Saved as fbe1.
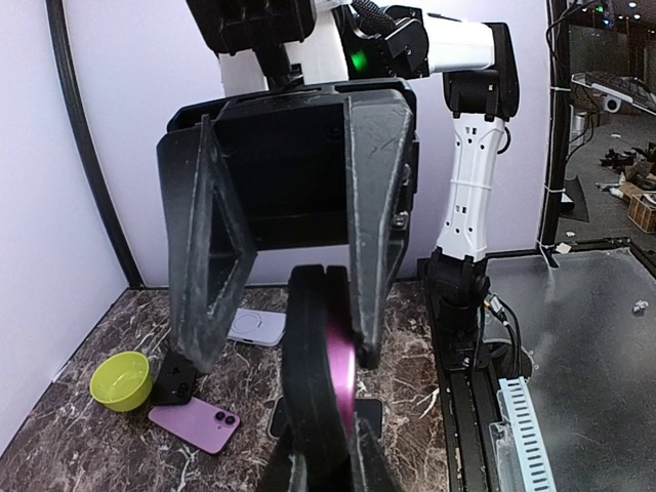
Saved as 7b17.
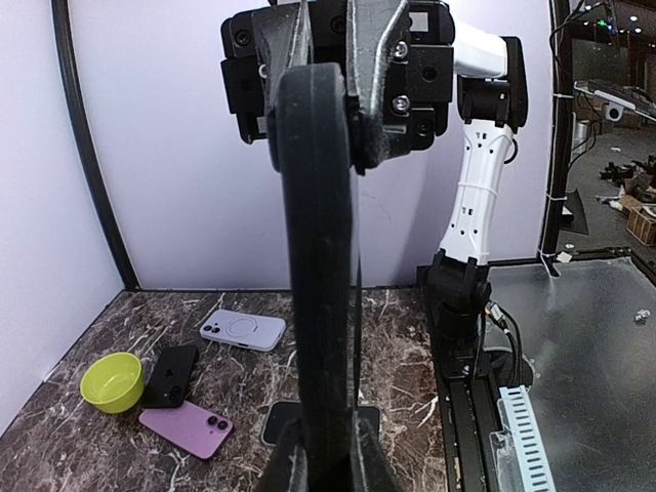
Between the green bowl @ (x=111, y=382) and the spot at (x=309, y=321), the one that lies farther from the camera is the green bowl @ (x=111, y=382).
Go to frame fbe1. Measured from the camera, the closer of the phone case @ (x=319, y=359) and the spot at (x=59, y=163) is the phone case @ (x=319, y=359).
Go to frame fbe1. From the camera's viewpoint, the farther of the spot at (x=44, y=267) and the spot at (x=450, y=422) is the spot at (x=44, y=267).
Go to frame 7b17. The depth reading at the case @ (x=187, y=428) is 42 centimeters.
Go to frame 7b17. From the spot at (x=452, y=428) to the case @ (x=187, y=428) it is 35 centimeters.
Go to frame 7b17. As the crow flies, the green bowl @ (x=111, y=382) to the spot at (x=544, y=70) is 94 centimeters.
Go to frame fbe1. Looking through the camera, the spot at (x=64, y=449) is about 39 centimeters away.
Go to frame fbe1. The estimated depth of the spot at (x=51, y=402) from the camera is 48 centimeters.
